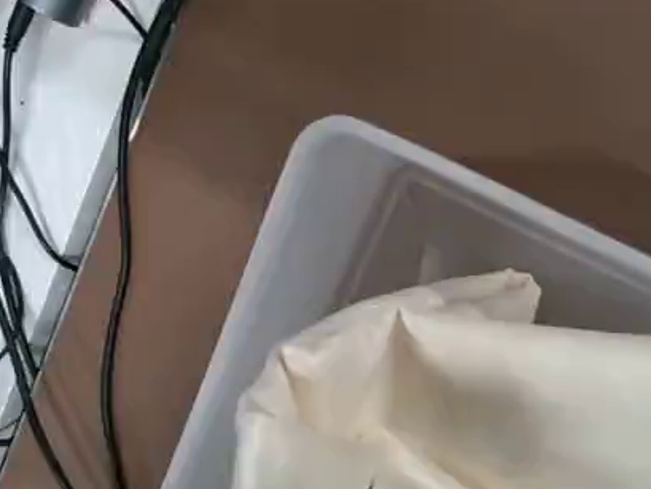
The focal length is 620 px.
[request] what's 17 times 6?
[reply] 17 times 6 is 102.
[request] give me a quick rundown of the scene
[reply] A pale plastic bin sits on a brown surface with a bunched cream fabric inside it. Several black cords run along the left side, near a metallic edge with a white area beyond it.
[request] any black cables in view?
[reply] Yes, on the left
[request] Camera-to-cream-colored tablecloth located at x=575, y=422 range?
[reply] 15.2 centimeters
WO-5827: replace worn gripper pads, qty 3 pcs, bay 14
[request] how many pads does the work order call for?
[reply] 3 pcs
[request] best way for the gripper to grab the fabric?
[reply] Pinch a raised fold, lift slowly
